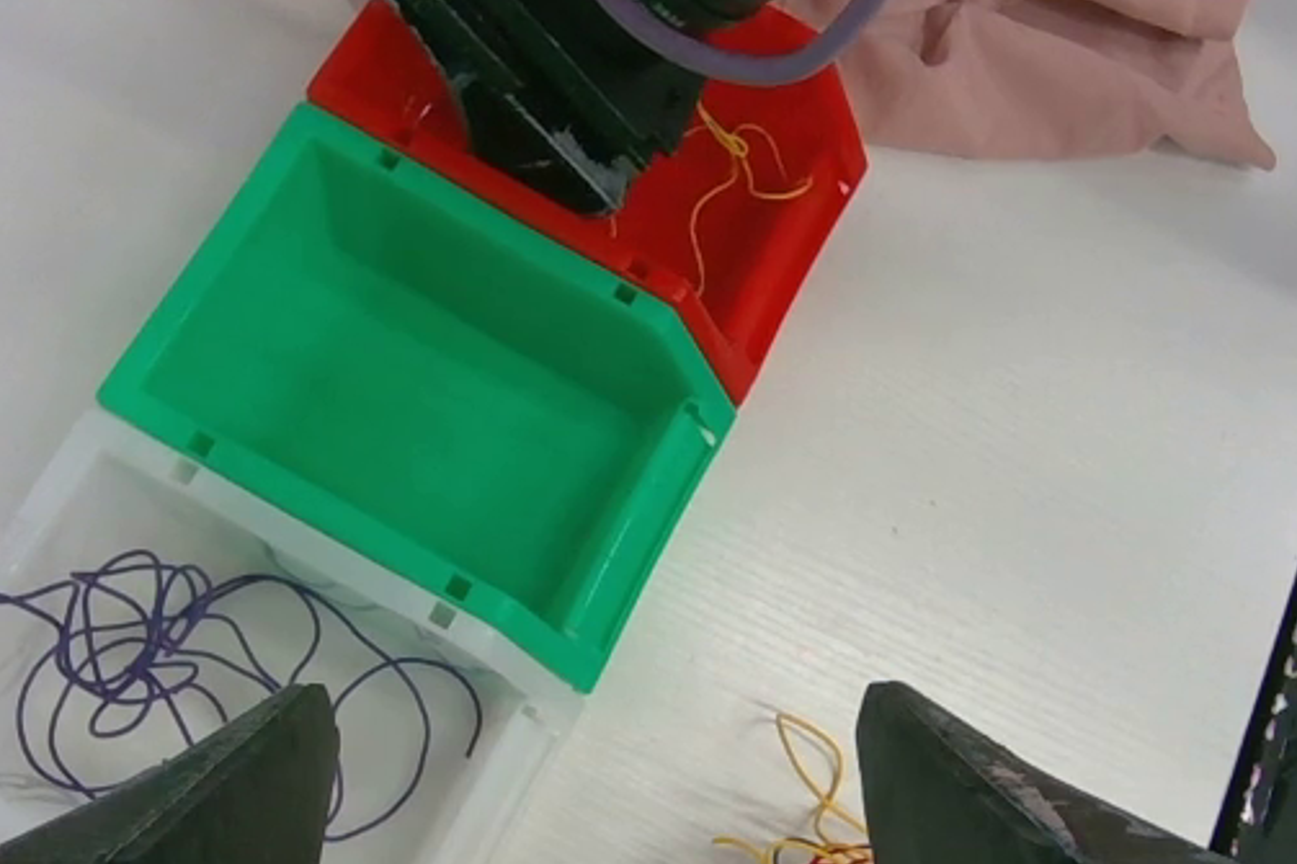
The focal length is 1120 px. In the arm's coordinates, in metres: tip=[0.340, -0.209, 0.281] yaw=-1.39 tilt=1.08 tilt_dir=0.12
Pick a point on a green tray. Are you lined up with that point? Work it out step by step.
Green tray: pixel (411, 372)
Where the gripper would land if lowered straight down: (522, 752)
Gap right in the image: about -0.042 m
Gap up in the image: about 0.146 m
Image right, in the arm's axes = (cos(yaw), sin(yaw)) = (cos(-1.39), sin(-1.39)) = (0.180, -0.984)
Image up, in the arm's axes = (-sin(yaw), cos(yaw)) = (0.984, 0.180)
Move = gap right * image right + gap up * image up = -0.042 * (0.180, -0.984) + 0.146 * (0.984, 0.180) = (0.136, 0.068) m
Goal = tip + move = (0.340, -0.209) + (0.136, 0.068) = (0.476, -0.141) m
Length of the move = sqrt(0.136^2 + 0.068^2) = 0.152 m
Lined up (within 0.02 m)? 0.152 >= 0.02, so no
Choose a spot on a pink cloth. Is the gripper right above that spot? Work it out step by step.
Pink cloth: pixel (1043, 50)
Where the gripper would land if lowered straight down: (522, 752)
Gap right in the image: about 0.215 m
Gap up in the image: about 0.290 m
Image right, in the arm's axes = (cos(yaw), sin(yaw)) = (cos(-1.39), sin(-1.39)) = (0.180, -0.984)
Image up, in the arm's axes = (-sin(yaw), cos(yaw)) = (0.984, 0.180)
Move = gap right * image right + gap up * image up = 0.215 * (0.180, -0.984) + 0.290 * (0.984, 0.180) = (0.324, -0.159) m
Goal = tip + move = (0.340, -0.209) + (0.324, -0.159) = (0.664, -0.368) m
Length of the move = sqrt(0.324^2 + (-0.159)^2) = 0.361 m
Lined up (within 0.02 m)? 0.361 >= 0.02, so no
